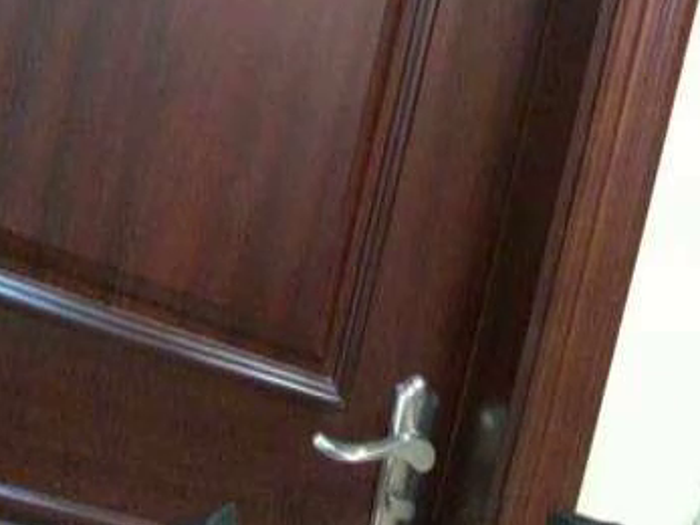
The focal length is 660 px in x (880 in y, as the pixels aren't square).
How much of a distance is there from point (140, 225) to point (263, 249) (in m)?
0.106

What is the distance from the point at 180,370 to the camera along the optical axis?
577 mm

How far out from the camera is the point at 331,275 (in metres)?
0.607

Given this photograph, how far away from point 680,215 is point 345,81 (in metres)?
0.313

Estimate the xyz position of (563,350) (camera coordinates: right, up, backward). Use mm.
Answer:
(178, -55, -541)

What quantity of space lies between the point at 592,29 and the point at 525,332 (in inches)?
8.07

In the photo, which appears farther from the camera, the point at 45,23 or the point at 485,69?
the point at 485,69

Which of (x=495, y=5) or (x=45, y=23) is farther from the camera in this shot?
(x=495, y=5)

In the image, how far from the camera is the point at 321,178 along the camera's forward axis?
1.972 ft

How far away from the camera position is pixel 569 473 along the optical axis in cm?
54.1

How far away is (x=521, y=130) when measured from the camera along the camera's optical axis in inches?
25.01

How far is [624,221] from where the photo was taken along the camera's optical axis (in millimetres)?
545

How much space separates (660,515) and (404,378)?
0.832 ft

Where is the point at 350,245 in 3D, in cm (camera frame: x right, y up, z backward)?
(0.0, 1.2, -61.0)

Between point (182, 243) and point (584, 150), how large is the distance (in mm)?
349

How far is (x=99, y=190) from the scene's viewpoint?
1.835 ft

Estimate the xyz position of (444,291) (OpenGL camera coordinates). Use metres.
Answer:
(0.091, -0.021, -0.630)

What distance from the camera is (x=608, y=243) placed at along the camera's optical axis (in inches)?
21.40

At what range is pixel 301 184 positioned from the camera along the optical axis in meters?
0.597

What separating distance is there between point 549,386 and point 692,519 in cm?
19.3
